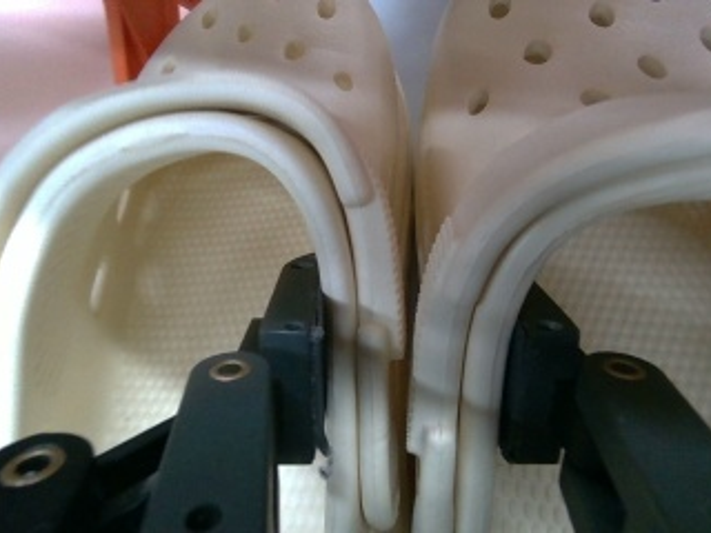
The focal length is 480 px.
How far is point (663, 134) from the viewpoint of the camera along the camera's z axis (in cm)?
6.0

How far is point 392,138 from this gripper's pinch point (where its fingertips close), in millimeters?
44

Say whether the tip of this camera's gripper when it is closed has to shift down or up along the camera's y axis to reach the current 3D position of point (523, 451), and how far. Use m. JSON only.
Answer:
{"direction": "down", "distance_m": 0.024}

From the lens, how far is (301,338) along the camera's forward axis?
7.5cm

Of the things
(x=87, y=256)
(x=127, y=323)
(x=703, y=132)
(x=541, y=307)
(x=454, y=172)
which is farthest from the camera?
(x=127, y=323)

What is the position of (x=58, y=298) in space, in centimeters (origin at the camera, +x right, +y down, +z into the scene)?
(-7.1, 0.8, 11.6)

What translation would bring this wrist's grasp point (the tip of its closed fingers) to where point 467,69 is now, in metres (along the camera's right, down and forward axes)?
(0.018, -0.055, 0.005)

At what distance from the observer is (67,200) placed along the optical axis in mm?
94

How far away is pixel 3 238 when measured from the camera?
0.308ft

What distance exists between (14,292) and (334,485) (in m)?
0.074

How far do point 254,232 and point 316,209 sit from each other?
0.091 metres

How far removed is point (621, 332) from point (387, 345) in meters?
0.068

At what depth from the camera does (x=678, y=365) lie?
11.2 cm

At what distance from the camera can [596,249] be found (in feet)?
0.434

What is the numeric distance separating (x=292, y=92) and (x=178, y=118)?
2.1 cm

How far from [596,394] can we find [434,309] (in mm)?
25

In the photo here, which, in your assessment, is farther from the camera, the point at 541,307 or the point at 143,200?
the point at 143,200

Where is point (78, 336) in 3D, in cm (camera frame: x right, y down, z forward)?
(-7.8, 2.0, 13.7)

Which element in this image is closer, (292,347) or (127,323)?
(292,347)

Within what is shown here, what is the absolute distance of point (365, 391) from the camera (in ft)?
0.286

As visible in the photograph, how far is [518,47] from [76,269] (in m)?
0.123

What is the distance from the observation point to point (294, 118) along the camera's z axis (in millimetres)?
82

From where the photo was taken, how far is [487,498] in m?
0.082

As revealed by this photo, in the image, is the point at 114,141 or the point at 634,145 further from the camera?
the point at 114,141

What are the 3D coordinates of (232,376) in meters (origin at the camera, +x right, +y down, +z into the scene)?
(-0.018, 0.016, 0.071)

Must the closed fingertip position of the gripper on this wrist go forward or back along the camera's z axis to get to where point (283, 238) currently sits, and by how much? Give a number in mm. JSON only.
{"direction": "forward", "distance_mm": 58}

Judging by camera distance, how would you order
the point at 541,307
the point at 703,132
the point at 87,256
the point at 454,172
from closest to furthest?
the point at 703,132 → the point at 541,307 → the point at 454,172 → the point at 87,256
